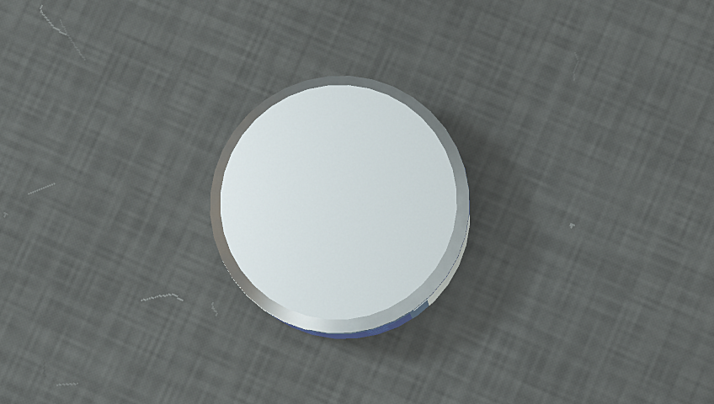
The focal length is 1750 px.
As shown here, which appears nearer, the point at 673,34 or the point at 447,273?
the point at 447,273

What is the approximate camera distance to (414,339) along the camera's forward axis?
1.945 feet

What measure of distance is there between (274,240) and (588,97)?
0.401ft

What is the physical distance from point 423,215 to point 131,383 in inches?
4.68

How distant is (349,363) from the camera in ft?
1.946

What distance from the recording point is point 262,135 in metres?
0.571

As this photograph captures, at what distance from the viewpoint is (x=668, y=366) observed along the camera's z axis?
1.921 ft

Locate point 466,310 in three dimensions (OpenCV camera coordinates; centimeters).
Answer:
(3.7, 3.7, 59.3)

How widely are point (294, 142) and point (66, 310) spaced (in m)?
0.103

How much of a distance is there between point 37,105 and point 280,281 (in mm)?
117

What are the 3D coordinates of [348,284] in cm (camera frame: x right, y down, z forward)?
(-0.3, 2.7, 56.2)

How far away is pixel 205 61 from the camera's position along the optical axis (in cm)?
61.2

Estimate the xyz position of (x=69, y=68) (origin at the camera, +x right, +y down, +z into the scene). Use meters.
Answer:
(-0.101, -0.047, 0.615)

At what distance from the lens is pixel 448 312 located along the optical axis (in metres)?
0.593

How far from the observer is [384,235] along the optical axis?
56.3cm

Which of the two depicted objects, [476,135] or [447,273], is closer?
[447,273]

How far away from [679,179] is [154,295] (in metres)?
0.184

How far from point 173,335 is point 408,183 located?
0.101 meters

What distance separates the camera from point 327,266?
56.3 centimetres

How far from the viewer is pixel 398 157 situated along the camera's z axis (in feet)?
1.859
